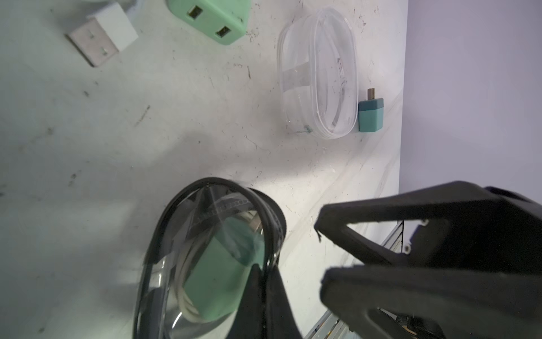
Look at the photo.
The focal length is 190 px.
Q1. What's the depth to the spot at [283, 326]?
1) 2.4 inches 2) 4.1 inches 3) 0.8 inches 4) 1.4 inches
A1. 1

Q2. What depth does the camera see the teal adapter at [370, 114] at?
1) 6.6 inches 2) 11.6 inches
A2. 2

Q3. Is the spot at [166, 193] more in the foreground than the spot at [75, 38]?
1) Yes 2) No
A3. 2

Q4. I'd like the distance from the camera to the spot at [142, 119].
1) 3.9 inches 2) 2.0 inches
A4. 1

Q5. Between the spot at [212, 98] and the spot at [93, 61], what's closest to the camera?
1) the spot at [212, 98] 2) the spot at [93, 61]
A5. 2

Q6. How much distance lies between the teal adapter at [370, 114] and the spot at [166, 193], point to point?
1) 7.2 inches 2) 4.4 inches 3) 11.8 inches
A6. 3

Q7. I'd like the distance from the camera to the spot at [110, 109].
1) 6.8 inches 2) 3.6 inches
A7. 2

